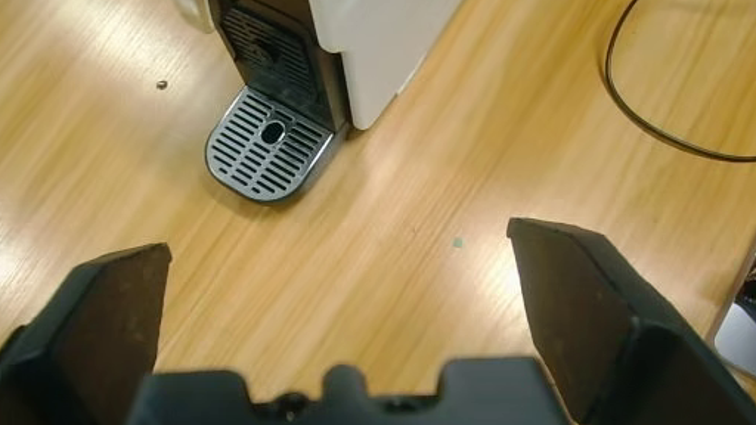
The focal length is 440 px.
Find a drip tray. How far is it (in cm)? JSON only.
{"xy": [267, 149], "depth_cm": 32.4}
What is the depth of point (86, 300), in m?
0.084
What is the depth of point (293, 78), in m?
0.284
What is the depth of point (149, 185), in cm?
35.7
